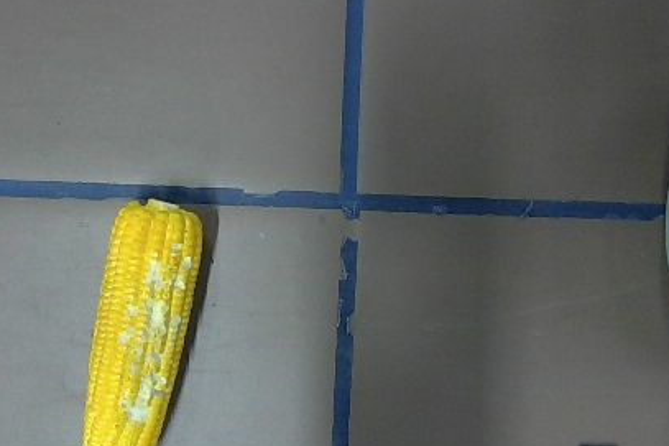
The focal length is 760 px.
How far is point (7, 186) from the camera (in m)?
0.45
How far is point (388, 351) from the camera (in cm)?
45.0
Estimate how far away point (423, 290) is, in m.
0.45
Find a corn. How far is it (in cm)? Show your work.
Location: (158, 239)
Edge pixels: (93, 349), (178, 365)
Size in the image = √((178 − 93)² + (365 − 349)²) = 86 px
True size ≈ 4.8 cm
Distance = focal length × true size ÷ size in the image = 760 × 4.8 ÷ 86 = 42.4 cm
